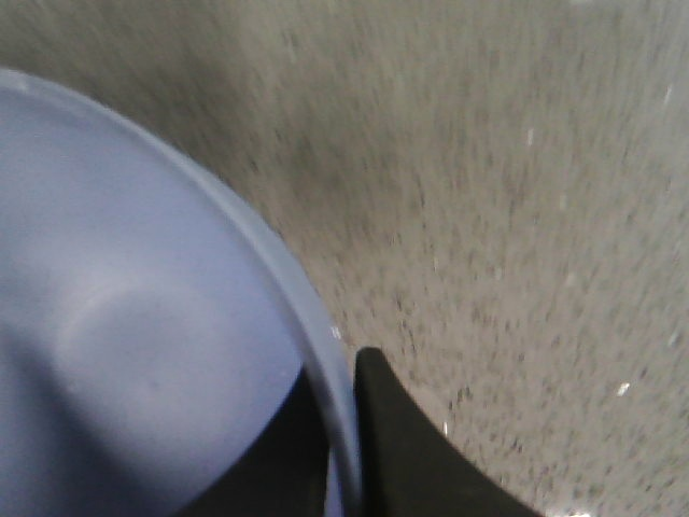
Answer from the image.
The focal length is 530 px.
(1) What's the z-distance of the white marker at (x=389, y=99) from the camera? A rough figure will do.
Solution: Not in frame.
